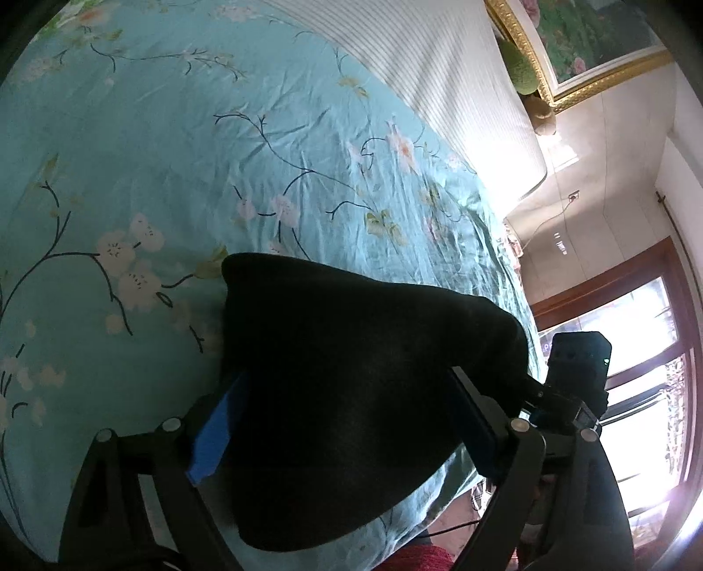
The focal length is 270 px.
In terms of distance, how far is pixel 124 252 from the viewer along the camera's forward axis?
105 mm

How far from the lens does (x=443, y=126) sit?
0.548 m

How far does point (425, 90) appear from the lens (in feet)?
1.480

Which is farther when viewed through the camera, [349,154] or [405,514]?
[349,154]

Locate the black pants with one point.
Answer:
(351, 387)

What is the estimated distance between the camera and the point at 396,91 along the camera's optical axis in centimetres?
45.3

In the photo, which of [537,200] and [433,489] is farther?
[537,200]

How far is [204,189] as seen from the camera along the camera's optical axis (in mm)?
153

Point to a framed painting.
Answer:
(584, 39)

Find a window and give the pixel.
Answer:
(636, 395)

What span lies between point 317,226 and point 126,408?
0.192 metres

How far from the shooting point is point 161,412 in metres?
0.099

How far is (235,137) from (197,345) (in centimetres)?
16.7

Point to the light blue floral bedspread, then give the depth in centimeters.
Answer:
(175,153), 14.1 centimeters

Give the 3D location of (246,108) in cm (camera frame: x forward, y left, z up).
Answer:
(20.2, 9.6, 17.6)

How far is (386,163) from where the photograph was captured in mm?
380

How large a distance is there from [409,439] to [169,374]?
136mm

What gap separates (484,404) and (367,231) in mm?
224

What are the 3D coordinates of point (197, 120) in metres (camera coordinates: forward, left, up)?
(0.159, 0.120, 0.138)

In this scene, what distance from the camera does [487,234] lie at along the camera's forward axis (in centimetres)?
65.5
